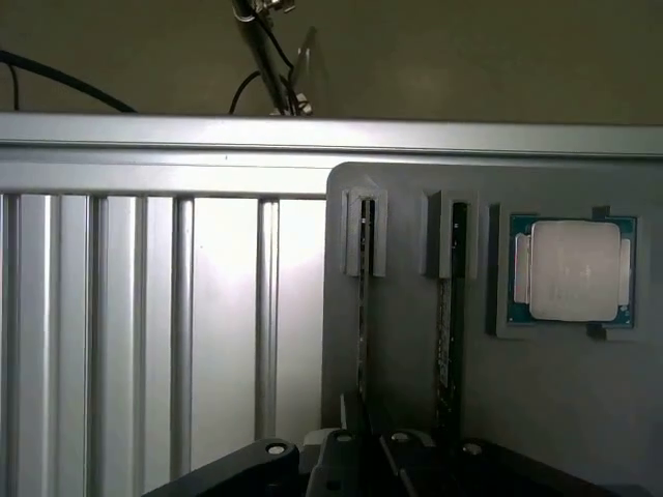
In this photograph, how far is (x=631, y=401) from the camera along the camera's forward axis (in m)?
0.183

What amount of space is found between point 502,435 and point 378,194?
123 mm

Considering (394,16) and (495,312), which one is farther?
(394,16)

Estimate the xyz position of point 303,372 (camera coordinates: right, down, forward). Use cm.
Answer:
(-1.3, 5.6, 19.0)

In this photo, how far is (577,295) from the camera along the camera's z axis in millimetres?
169

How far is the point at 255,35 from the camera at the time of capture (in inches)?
15.31

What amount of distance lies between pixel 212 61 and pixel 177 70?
0.095 meters

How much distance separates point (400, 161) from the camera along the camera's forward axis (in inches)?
7.47

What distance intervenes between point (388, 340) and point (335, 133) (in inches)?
3.85

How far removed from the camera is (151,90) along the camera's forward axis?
1056 mm

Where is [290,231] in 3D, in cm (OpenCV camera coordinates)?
(-1.9, -1.0, 19.0)

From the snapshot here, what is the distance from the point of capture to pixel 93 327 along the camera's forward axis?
19.2 centimetres

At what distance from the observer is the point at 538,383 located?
0.598ft

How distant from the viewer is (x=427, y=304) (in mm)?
181

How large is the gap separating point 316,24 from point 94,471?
43.88 inches

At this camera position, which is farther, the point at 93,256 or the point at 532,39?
the point at 532,39

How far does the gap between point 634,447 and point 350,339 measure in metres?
0.138

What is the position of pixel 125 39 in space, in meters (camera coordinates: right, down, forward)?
(-0.537, -0.560, 1.057)

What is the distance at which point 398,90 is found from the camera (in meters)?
1.059

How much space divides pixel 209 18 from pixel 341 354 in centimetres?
114.8

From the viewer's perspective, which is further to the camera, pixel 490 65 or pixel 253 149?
pixel 490 65
